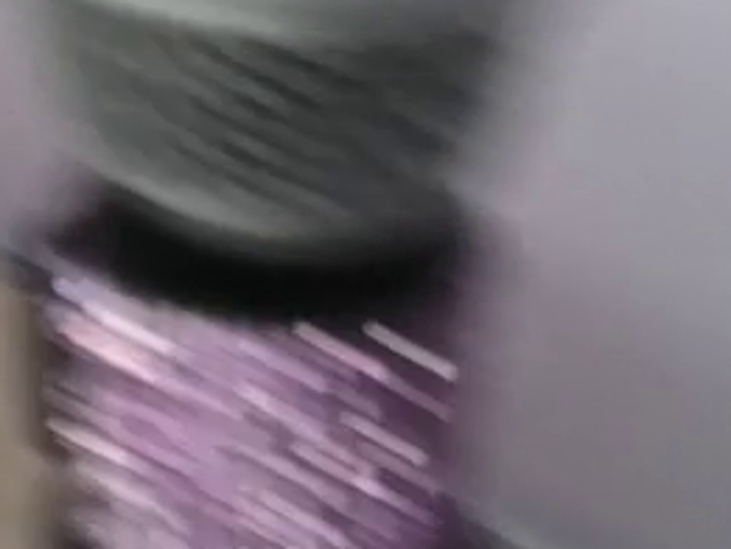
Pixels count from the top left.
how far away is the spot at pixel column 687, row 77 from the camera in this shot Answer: 48.2 cm.
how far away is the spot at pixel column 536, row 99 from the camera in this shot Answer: 52.0 cm.
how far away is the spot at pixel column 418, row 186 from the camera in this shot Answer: 12.0 cm.
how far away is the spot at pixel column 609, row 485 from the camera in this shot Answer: 58.1 cm.
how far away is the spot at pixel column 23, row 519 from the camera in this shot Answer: 57.8 cm.
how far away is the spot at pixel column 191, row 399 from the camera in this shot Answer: 12.6 cm.
